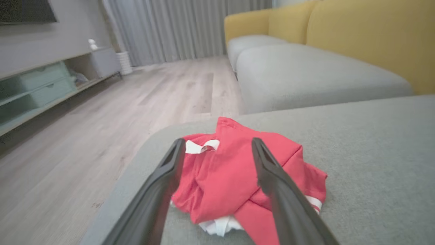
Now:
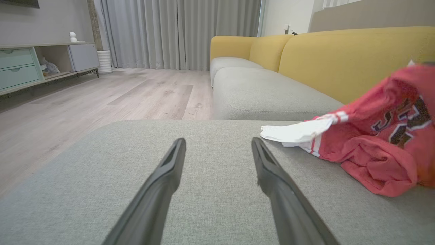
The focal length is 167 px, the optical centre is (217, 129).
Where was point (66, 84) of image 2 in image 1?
[96, 91]
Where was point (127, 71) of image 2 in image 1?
[146, 69]
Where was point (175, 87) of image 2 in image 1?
[196, 77]
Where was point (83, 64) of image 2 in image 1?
[106, 69]
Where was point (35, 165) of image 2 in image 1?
[90, 172]
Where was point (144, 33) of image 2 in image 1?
[156, 27]
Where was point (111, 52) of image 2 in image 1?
[129, 52]
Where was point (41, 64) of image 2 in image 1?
[71, 75]
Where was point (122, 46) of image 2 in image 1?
[138, 44]
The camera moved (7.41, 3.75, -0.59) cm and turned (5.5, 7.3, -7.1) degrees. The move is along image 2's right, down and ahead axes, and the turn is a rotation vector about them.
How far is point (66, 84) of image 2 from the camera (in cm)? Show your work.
In image 1: (96, 91)
Lens distortion: too large to triangulate
Estimated depth ≈ 203.1 cm
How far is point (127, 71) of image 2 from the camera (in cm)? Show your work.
In image 1: (146, 69)
Lens distortion: small
Corrected for the turn = (146, 69) rotated by (-5.5, -7.3, 7.1) degrees = (130, 74)
Shift in x = 130 - 127 = 3 px, too small to triangulate
Estimated depth ≈ 295.2 cm
